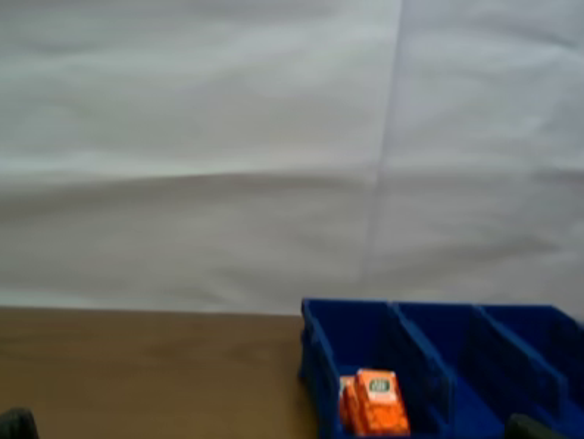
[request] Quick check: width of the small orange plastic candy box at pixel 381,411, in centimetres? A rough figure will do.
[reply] about 4 cm
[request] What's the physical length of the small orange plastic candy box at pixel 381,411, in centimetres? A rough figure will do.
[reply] about 6 cm
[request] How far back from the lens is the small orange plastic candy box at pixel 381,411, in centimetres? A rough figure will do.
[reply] about 40 cm
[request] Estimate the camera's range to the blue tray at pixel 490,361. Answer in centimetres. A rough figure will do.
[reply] about 48 cm
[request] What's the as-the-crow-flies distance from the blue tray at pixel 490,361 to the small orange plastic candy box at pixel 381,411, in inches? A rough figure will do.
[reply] about 6 in
